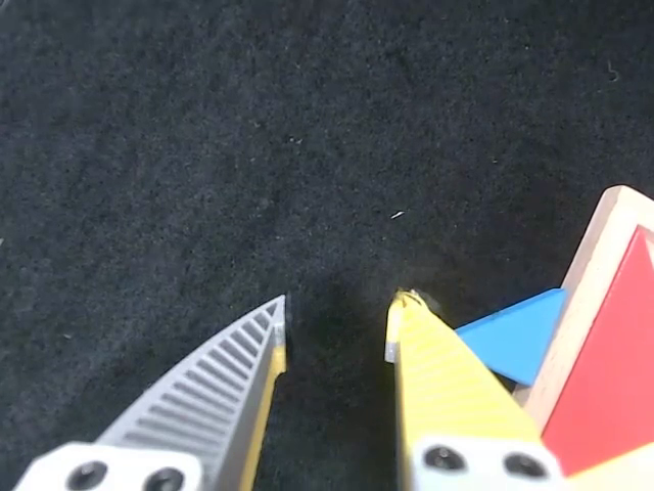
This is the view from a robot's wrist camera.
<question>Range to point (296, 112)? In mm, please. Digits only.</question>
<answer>150</answer>
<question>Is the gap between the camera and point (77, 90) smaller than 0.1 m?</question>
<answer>No.</answer>
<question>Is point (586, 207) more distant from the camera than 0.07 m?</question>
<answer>Yes.</answer>
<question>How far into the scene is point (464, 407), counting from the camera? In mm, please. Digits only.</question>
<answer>94</answer>
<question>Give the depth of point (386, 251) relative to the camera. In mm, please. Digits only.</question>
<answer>152</answer>
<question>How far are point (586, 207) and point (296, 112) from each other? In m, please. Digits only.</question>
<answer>0.103</answer>
